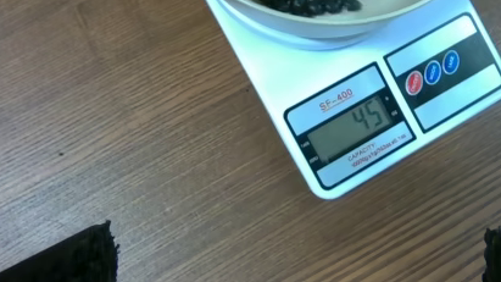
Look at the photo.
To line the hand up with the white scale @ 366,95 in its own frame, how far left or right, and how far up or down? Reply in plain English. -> To center the white scale @ 366,95 on the tool axis, the gripper moves 35 mm right and 29 mm down.
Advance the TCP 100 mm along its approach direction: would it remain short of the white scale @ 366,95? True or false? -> true
